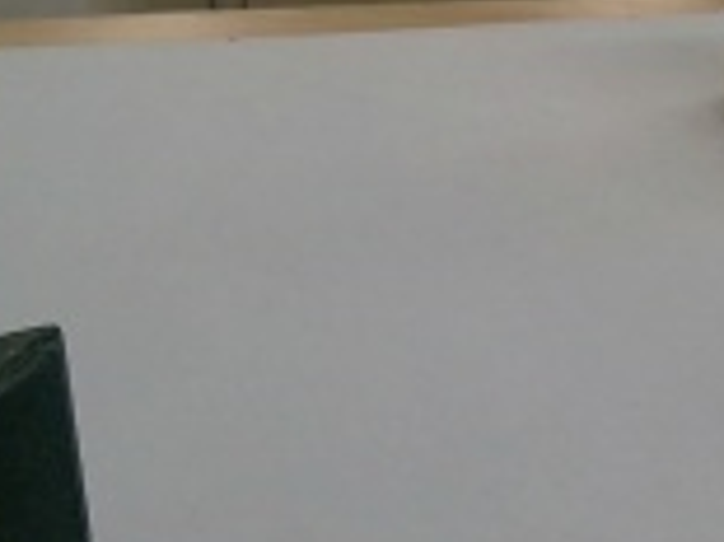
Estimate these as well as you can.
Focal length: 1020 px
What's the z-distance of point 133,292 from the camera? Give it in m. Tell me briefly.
Roughly 0.268 meters from the viewpoint.

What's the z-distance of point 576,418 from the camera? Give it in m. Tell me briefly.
Roughly 0.229 meters from the viewpoint.

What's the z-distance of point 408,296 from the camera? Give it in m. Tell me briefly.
Roughly 0.271 meters from the viewpoint.

